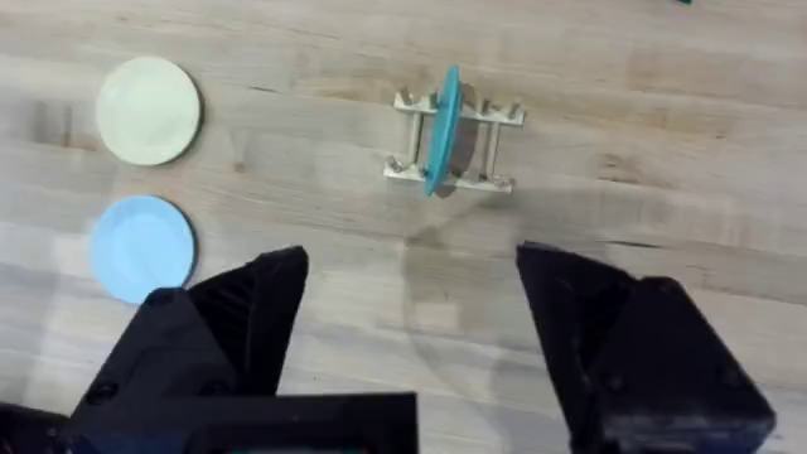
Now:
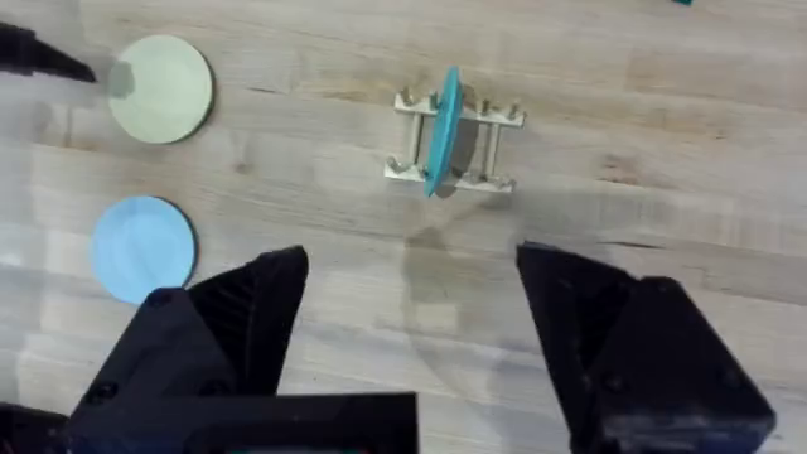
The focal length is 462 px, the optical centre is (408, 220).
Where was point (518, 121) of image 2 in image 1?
[518, 120]
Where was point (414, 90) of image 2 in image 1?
[414, 89]
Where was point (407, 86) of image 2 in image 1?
[407, 85]
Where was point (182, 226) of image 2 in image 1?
[181, 226]
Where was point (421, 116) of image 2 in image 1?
[421, 115]
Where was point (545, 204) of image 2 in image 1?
[545, 204]
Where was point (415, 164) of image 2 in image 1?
[415, 163]
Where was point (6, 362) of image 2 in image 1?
[7, 362]
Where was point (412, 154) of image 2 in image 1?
[412, 153]
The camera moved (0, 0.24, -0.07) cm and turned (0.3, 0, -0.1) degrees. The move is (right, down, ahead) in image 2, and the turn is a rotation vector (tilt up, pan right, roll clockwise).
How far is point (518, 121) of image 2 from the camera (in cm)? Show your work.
Match in image 1: (518, 120)
Lens distortion: small
Corrected for the turn = (518, 120) rotated by (-0.3, 0, 0.1) degrees = (518, 123)
Disparity in y = 123 − 121 = 2 px, too small to triangulate
Depth by eye ≈ 44.8 cm
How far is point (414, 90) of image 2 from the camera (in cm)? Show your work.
Match in image 1: (414, 89)
Lens distortion: small
Corrected for the turn = (414, 89) rotated by (-0.3, 0, 0.1) degrees = (414, 92)
Disparity in y = 92 − 90 = 2 px, too small to triangulate
Depth by eye ≈ 47.1 cm
